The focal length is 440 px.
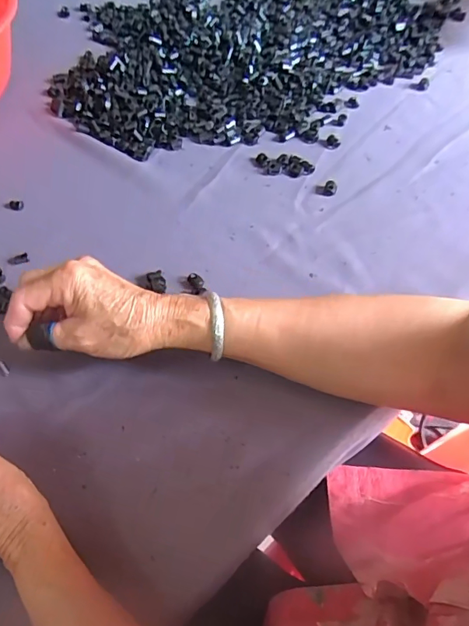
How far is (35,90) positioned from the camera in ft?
2.036

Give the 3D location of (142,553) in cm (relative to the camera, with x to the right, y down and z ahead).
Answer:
(-6.7, 17.4, 28.0)

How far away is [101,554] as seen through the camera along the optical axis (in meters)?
0.274

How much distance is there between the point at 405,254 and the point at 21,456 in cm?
40.5

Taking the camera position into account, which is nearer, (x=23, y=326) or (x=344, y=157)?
(x=23, y=326)

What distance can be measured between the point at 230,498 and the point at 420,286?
0.274 metres

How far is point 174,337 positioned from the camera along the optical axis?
1.108 ft

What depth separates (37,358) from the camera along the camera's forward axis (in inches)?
14.54

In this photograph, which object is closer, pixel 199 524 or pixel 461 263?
pixel 199 524

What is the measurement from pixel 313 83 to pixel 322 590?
0.582 metres

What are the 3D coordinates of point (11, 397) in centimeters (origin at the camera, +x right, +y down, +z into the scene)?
(-19.1, 7.3, 34.4)

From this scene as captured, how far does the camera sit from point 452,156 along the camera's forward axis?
0.582 m

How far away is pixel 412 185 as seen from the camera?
548 mm

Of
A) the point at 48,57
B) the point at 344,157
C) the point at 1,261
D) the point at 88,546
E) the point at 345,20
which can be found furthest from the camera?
the point at 345,20

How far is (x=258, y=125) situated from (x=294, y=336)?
33.4 cm

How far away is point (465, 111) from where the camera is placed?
63.5 cm

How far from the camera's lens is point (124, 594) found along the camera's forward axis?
0.258 meters

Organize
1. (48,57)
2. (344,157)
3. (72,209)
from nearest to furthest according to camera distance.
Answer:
1. (72,209)
2. (344,157)
3. (48,57)

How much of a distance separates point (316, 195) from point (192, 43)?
289 millimetres

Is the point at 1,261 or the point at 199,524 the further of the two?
the point at 1,261

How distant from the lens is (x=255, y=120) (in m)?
0.602

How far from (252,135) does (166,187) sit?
0.129 meters

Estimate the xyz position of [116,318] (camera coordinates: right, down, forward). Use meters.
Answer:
(-0.089, 0.008, 0.323)
